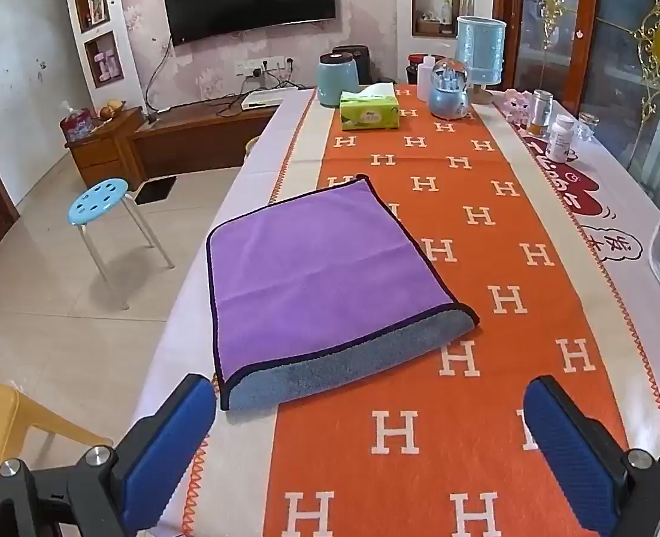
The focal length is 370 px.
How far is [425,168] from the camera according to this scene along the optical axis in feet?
2.18

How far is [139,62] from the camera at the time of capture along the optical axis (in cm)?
210.5

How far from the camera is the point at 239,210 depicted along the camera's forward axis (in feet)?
2.04

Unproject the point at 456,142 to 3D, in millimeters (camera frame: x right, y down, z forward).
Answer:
(272, -279, 741)

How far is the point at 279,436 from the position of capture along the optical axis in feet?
1.11

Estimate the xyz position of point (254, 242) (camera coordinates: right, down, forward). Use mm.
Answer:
(-113, -39, 546)

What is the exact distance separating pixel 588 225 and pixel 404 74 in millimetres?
1979

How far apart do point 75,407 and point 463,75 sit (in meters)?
1.77

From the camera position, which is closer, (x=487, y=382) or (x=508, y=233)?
(x=487, y=382)

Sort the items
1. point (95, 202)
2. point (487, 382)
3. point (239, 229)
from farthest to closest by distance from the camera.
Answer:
1. point (95, 202)
2. point (239, 229)
3. point (487, 382)

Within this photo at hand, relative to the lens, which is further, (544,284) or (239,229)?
(239,229)

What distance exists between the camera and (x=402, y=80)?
6.994 feet

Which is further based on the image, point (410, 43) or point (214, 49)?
point (214, 49)

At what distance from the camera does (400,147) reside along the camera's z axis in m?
0.74

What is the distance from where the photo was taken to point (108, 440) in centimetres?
107.4

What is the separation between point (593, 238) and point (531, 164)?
9.41 inches

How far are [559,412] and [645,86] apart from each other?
0.94 m

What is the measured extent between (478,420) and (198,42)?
2615 millimetres

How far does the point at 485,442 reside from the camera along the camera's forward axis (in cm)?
30.7

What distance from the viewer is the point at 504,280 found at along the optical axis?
45.1cm

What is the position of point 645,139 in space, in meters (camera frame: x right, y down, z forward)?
(0.735, -0.315, 0.591)

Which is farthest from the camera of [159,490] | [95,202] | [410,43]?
[410,43]

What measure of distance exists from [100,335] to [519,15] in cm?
240.5
